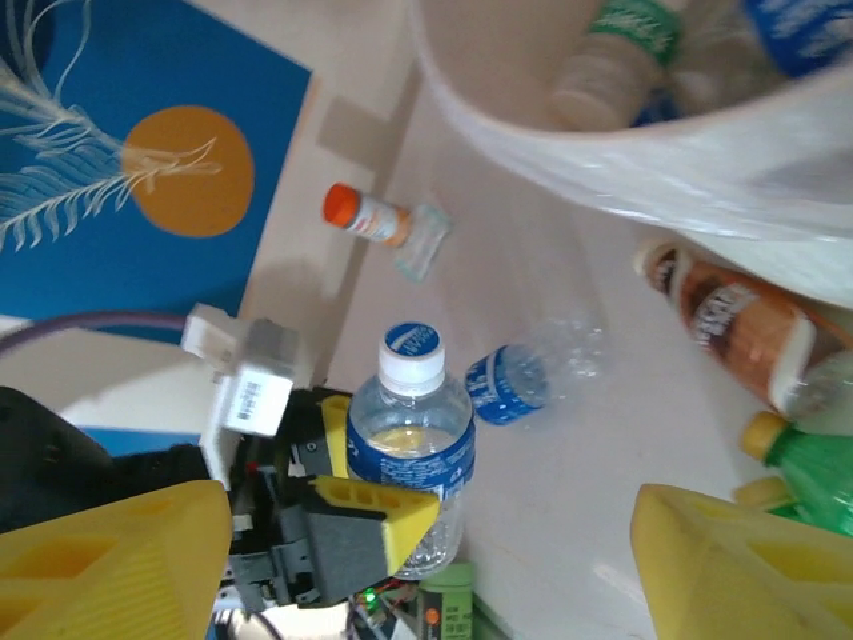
Input: On a mirror-reversed display of this view, which side of the green bottle at x=816, y=463 would the white cap at x=409, y=347 show up on, right or left?
Output: right
Input: If the photo were rotated 180 degrees, which side would the brownish bottle at x=787, y=354 end up on, right or left?
Output: left
Input: Does nudging the white cap at x=409, y=347 toward the left edge of the picture mean closing in on the green bottle at x=816, y=463 sideways?
Output: no
Input: Turn this photo upside down. Is the brownish bottle at x=787, y=354 then to the right or left of the gripper?
Output: left
